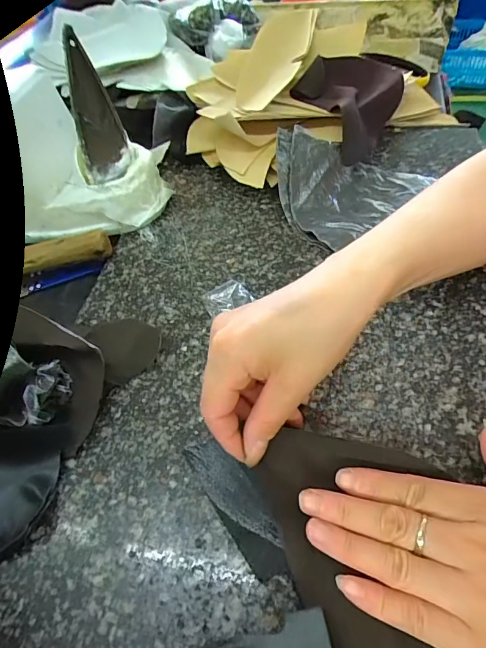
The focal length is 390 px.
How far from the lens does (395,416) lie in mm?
257

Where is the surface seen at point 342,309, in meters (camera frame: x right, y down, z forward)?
(0.054, -0.008, 0.215)

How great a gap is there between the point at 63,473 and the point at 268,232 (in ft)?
0.839

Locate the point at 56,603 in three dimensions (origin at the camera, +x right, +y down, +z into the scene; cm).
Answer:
(-10.2, 15.3, 21.5)

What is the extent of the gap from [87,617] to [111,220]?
305mm

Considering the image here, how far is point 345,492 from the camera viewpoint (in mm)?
222

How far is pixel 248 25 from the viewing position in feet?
1.672

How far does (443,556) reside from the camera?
7.58 inches

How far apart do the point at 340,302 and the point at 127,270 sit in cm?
21.6

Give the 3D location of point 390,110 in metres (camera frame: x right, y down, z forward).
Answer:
(0.138, -0.200, 0.367)

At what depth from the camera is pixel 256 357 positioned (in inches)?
8.13

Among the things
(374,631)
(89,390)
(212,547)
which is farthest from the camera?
(89,390)

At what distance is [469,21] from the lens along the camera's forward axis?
1.560 meters

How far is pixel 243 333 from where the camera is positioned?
0.672ft

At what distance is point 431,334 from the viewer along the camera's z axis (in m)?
0.289

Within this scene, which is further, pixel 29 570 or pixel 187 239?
pixel 187 239

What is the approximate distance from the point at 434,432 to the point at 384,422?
0.030 metres

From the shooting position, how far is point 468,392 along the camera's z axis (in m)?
0.262

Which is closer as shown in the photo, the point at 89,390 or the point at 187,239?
the point at 89,390

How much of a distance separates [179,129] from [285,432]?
36.6cm

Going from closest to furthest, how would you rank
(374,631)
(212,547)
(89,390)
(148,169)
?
(374,631) < (212,547) < (89,390) < (148,169)

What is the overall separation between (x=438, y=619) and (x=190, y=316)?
239mm

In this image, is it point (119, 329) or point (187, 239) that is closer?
point (119, 329)
